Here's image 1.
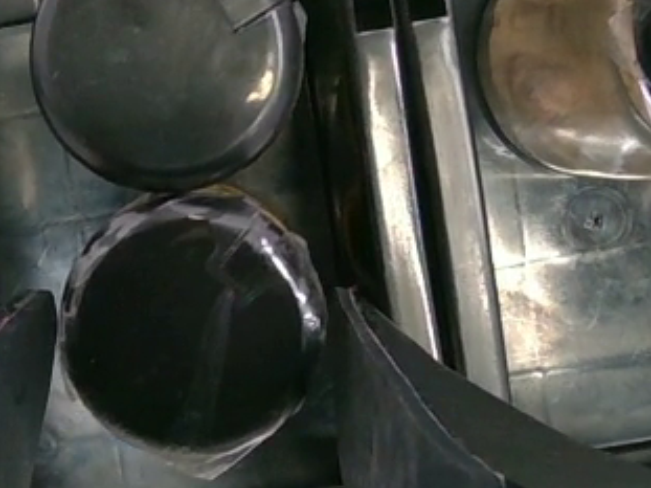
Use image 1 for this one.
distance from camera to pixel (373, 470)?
roughly 11.6 cm
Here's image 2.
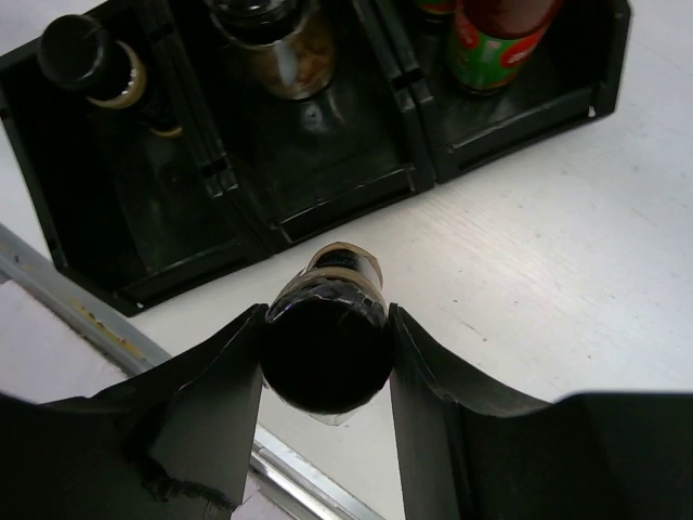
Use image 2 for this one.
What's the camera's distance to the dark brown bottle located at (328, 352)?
roughly 12.5 cm
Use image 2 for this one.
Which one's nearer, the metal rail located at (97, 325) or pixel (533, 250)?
pixel (533, 250)
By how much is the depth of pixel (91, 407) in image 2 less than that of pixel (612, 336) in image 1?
18.0 cm
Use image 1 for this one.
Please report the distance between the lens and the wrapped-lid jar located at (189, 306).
roughly 12.1 cm
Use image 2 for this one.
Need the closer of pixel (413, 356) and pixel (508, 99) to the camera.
pixel (413, 356)
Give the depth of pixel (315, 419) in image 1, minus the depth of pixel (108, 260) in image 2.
-6.6 cm
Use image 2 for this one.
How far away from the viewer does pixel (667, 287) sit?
roughly 28.9 cm
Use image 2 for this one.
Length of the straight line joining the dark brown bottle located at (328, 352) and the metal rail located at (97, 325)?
roughly 30.2 cm
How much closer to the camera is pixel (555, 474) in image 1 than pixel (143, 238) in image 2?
25.9 cm
